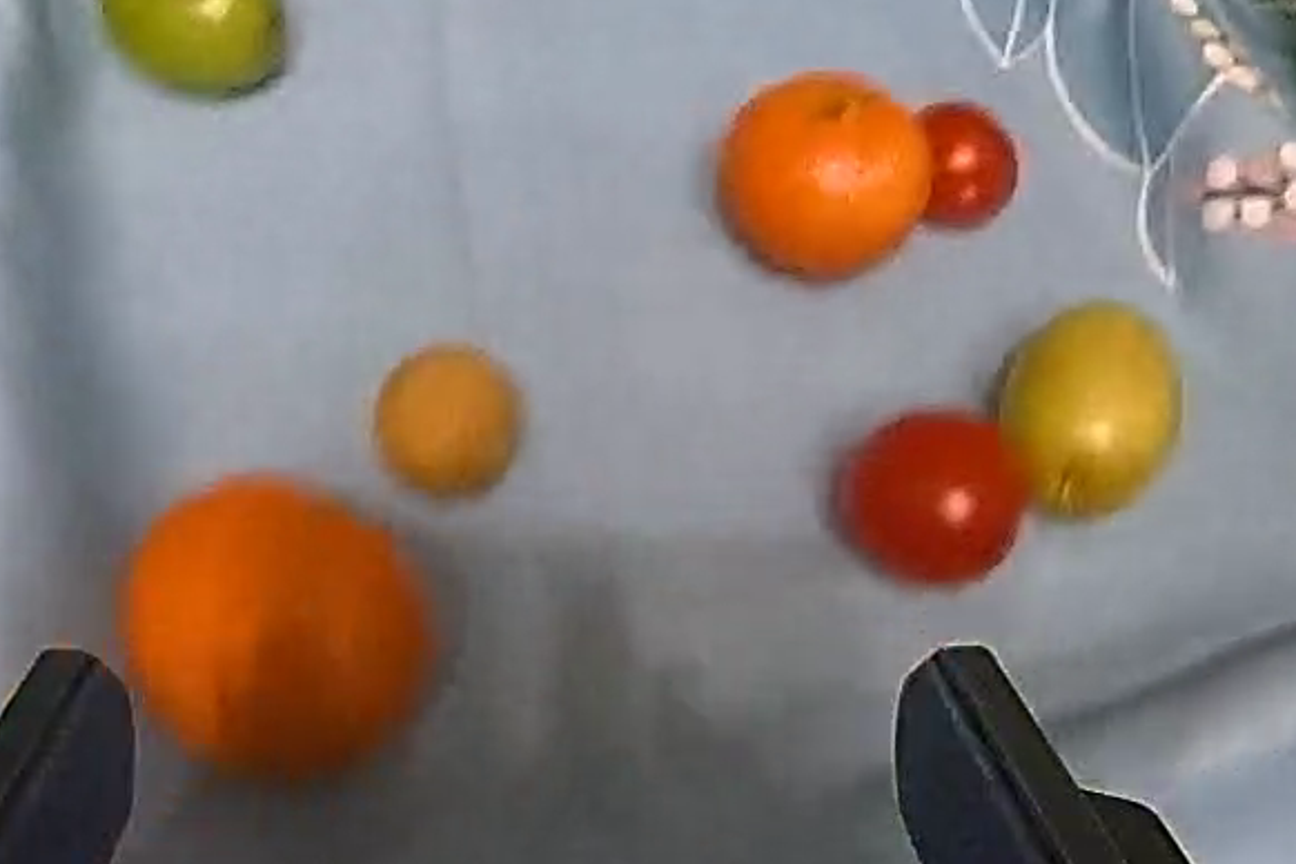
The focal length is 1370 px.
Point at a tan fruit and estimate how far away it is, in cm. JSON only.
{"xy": [448, 417], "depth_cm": 22.5}
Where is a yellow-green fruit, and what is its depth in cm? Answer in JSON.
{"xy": [1087, 406], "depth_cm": 22.4}
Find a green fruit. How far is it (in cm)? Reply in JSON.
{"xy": [192, 10], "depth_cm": 27.9}
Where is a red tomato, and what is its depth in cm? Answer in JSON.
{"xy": [972, 161], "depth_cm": 27.8}
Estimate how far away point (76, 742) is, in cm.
10.0
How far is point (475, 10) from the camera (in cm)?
32.4
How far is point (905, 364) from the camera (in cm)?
26.4
